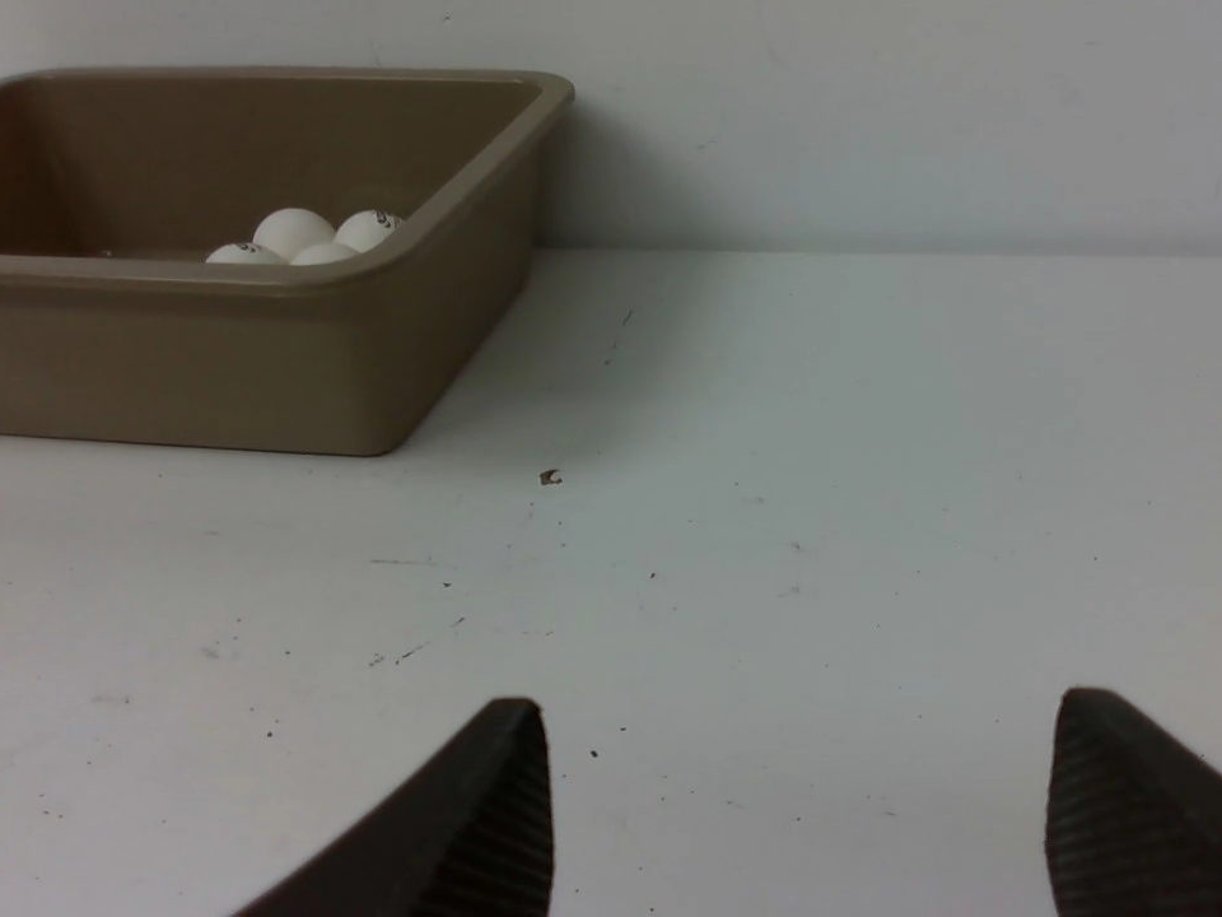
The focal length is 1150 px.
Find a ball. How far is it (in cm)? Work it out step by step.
Location: (294, 227)
Edge pixels: (263, 246), (321, 217)
Span in the image = sqrt((321 - 263)^2 + (246 - 217)^2) = 65 px
Actual span: about 3.0 cm
Distance = focal length * actual span / span in the image = 1150 * 3.0 / 65 = 53.1 cm
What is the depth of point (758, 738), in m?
0.321
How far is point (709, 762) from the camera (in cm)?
31.5
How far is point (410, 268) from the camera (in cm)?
39.1
